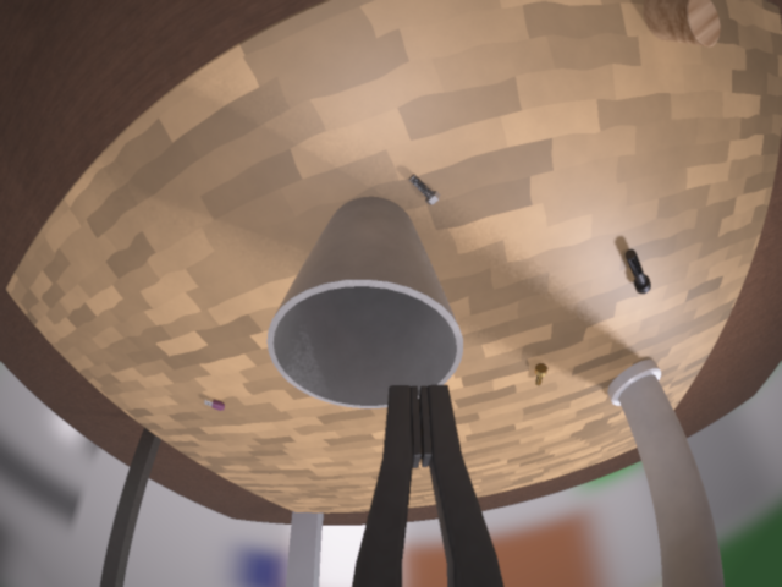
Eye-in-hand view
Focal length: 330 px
Compared with the fingertips, the plug sits off to the side by 245mm left.
Compared with the fingertips, the bolt at (424, 190) sits off to the side by 11mm right.
Compared with the fingertips, the bolt at (540, 372) sits off to the side by 156mm right.
